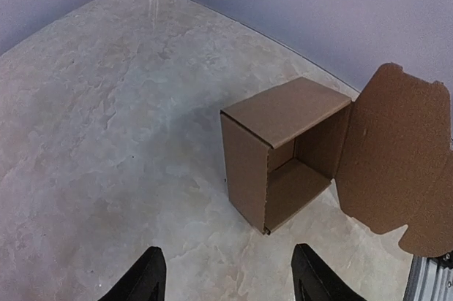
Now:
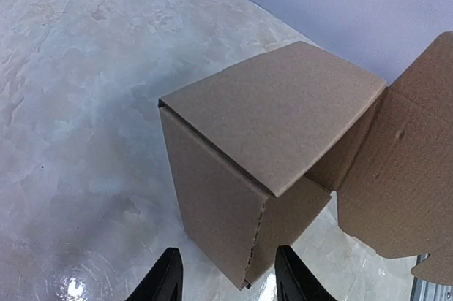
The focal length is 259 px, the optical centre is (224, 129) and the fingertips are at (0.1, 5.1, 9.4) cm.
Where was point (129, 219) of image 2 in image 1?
[192, 192]
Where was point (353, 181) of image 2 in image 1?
[343, 169]
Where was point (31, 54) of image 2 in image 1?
[117, 82]
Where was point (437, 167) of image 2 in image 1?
[393, 152]
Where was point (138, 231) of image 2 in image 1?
[198, 200]
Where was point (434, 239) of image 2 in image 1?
[407, 211]
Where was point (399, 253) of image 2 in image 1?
[386, 227]
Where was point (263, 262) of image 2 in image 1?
[280, 216]
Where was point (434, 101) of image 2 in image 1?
[382, 107]
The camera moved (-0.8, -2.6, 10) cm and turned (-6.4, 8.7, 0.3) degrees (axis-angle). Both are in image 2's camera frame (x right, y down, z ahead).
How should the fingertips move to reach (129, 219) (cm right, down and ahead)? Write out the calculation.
In image 1: (192, 192)
Lens distortion: too large to triangulate
Depth by eye ≈ 16.2 cm
Right of the camera ≈ -6.5 cm
Down from the camera ≈ 6.2 cm
From the fingertips = (right, down, depth) − fingertips = (-6.5, 6.2, 16.2) − (0.1, 5.1, 9.4) = (-6.6, 1.1, 6.8) cm
Between the fingers? no
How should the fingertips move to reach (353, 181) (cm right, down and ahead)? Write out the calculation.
In image 1: (343, 169)
Lens distortion: large, but it has little effect on this depth
With the camera's turn undone = (343, 169) rotated by (6.4, -8.7, -0.3) degrees = (297, 138)
Shift in x = 297 − 353 = -56 px
Pixels from centre = 297 − 224 = 73 px
Depth = (focal length × move right − pixels from centre × move ahead) / shift = (259 × (-0.8) − 73 × 10) / (-56) = (-207.2 − 730) / (-56) = -937.2 / (-56) = 16.7 cm
Right of the camera ≈ 9.2 cm
Down from the camera ≈ 3.7 cm
From the fingertips = (right, down, depth) − fingertips = (9.2, 3.7, 16.7) − (0.1, 5.1, 9.4) = (9.1, -1.4, 7.3) cm
Between the fingers? no
